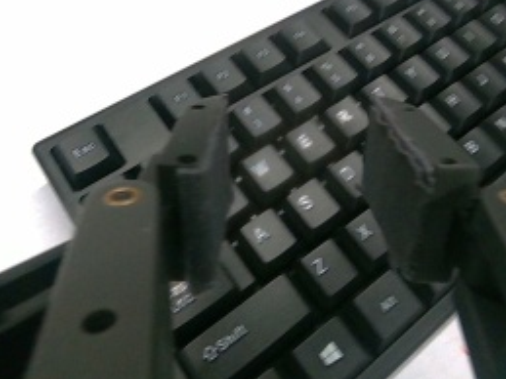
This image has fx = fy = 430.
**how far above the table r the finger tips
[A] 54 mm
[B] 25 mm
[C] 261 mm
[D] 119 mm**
A

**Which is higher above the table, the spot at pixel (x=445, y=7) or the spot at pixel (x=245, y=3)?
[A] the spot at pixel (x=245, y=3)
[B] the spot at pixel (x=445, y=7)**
B

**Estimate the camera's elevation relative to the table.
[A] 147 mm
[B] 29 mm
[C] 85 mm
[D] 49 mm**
A

